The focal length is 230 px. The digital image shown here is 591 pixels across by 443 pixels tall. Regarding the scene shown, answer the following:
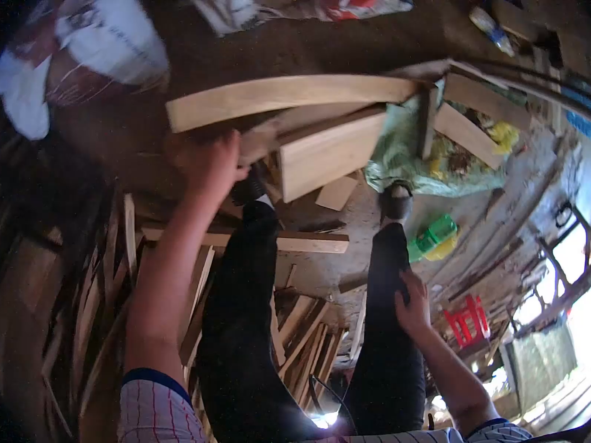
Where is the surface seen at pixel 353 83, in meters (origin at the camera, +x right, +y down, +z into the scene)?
(0.107, -0.264, 0.369)

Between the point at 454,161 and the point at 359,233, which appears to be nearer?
the point at 454,161

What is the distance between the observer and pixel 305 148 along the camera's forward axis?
43.2cm

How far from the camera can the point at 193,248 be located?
0.315m

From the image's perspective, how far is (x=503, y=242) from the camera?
1020 mm

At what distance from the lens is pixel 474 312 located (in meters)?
1.513

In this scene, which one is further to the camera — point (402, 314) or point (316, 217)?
point (316, 217)

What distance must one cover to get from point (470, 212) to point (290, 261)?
2.781ft

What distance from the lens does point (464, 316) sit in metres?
1.668

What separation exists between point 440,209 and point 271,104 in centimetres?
86.6

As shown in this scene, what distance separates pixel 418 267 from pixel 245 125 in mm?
1177

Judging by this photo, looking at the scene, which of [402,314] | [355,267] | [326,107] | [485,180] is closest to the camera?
[326,107]

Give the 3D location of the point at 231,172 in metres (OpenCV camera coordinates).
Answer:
(-0.103, -0.078, 0.349)

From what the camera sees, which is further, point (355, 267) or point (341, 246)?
point (355, 267)

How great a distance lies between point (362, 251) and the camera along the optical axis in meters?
1.002

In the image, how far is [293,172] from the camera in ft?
1.589

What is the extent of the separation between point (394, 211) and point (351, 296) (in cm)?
73.4

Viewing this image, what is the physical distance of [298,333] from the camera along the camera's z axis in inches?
46.18

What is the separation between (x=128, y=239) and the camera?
0.707m

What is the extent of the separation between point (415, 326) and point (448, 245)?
732 millimetres

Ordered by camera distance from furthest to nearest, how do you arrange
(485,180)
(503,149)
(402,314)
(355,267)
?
(355,267) → (485,180) → (503,149) → (402,314)

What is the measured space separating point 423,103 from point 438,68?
0.412 ft

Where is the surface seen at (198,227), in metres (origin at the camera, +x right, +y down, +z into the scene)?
(-0.144, 0.009, 0.318)
